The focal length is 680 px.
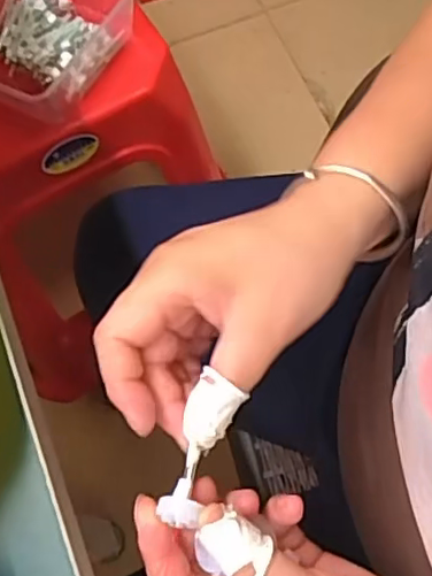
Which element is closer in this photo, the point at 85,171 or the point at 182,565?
the point at 182,565

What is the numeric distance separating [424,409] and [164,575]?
0.133 meters

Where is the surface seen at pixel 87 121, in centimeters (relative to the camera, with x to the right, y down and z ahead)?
(-11.9, -15.7, 64.3)

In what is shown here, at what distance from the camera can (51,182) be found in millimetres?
684

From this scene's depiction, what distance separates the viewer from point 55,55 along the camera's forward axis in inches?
24.90

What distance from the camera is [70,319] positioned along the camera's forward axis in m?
0.885

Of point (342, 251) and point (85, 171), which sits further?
point (85, 171)

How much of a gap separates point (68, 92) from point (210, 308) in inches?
16.39

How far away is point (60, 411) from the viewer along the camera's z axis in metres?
1.022

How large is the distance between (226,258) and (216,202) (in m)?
0.313

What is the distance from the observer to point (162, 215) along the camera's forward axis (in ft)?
1.970

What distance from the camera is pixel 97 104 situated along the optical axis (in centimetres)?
65.0

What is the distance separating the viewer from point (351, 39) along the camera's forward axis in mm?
1232

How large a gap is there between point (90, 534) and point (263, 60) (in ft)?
2.748

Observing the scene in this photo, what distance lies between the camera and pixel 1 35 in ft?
2.106

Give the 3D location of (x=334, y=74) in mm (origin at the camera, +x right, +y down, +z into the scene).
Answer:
(213, -382, 1197)

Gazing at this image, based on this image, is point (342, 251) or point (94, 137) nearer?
point (342, 251)

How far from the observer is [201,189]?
593mm

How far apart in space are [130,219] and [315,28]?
80.2 cm

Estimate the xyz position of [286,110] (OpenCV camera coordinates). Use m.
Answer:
(0.123, -0.307, 1.167)

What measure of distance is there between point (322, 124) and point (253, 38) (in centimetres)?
22.8
